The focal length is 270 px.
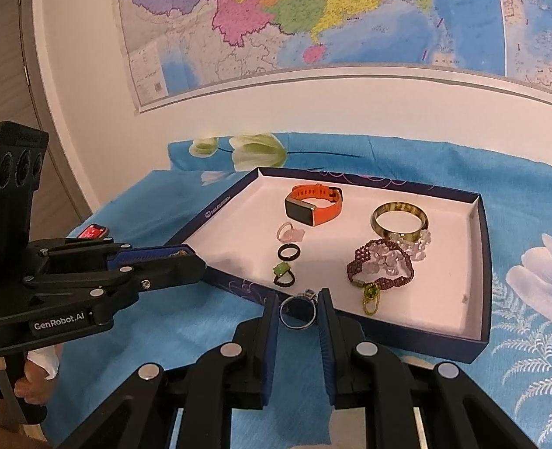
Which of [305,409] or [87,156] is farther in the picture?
[87,156]

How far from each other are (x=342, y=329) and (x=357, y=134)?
0.360 metres

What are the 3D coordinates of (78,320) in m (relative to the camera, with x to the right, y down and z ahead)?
(-0.090, 0.042, 0.091)

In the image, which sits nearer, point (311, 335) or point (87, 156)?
point (311, 335)

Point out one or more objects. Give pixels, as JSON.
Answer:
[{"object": "thin silver ring", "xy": [298, 312]}]

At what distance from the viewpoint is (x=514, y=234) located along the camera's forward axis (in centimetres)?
20.5

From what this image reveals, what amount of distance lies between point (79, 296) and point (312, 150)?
384mm

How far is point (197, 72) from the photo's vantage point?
0.458 m

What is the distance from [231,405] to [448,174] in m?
0.378

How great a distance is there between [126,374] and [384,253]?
25.7 cm

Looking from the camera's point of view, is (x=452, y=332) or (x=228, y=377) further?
(x=452, y=332)

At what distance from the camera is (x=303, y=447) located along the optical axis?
0.393 feet

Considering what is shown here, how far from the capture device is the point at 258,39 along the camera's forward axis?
36.3cm

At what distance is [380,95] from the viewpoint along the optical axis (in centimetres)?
33.1

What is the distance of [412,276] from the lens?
0.656ft

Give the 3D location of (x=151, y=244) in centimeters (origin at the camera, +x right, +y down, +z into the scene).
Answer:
(-16.6, 2.5, 32.8)

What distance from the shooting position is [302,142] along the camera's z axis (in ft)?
1.388

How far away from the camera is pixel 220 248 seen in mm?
295
